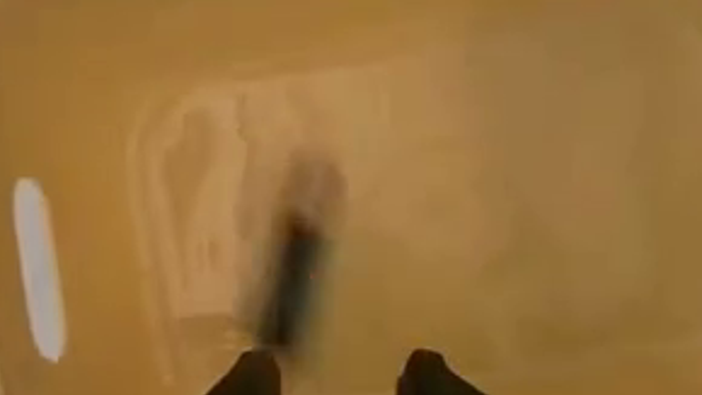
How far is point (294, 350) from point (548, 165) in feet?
0.219

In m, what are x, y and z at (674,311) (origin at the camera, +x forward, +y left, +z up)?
(0.172, -0.066, -0.024)

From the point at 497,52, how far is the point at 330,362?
76 millimetres

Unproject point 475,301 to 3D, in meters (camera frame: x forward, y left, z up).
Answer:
(0.171, -0.026, -0.022)

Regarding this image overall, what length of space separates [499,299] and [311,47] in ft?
0.221

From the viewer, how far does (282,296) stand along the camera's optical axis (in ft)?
0.562

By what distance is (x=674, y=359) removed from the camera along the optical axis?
0.168 meters

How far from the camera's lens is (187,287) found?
172 millimetres

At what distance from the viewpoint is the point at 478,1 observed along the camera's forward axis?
172 mm

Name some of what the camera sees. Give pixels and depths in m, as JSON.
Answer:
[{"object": "blurred dark battery", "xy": [294, 275], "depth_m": 0.172}]

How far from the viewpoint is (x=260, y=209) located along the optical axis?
0.173 m

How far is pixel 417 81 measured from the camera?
17.6 centimetres

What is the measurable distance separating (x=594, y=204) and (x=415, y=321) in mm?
45

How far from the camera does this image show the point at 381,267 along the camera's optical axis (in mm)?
172

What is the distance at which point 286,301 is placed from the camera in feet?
0.561
